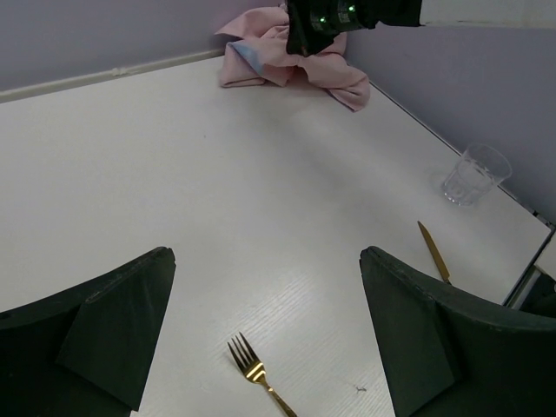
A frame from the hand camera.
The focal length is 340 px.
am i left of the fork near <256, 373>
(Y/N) N.
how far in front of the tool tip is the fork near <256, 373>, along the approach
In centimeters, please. 1.7 centimeters.
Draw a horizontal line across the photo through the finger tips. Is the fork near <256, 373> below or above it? Below.
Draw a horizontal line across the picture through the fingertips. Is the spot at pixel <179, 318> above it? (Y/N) N.
